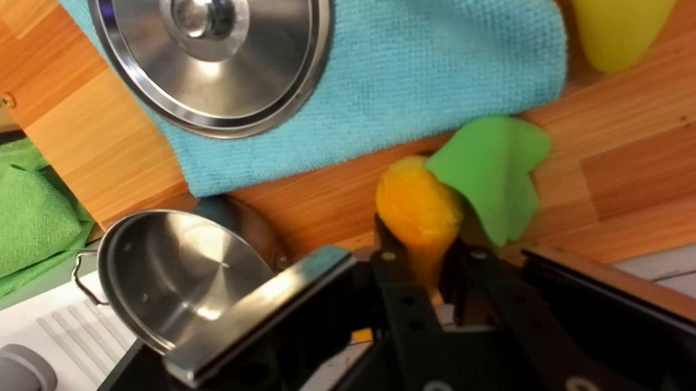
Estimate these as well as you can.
**The surface at (644, 136) is how far from the camera? Roughly is fine. Write numbers in words.**
Fourteen centimetres.

**Is the surface at (530, 358) more remote from the camera than the surface at (272, 296)?**
Nope.

**How much distance lies between the surface at (388, 25) and the surface at (530, 358), point to point? Roughly is fine. Write numbers in words.**
Eleven centimetres.

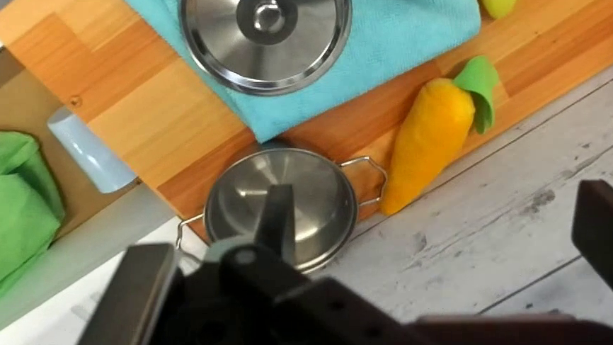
**The surface at (95, 161) is how far from the camera? Roughly is fine. Write numbers in words.**
Forty-three centimetres.

**Is the surface at (212, 81) more remote from the camera than the surface at (200, 186)?**
Nope.

**How much distance lies between the surface at (95, 161) and the surface at (294, 92), point to point? Roughly is fine. Write numbers in words.**
Twenty centimetres.

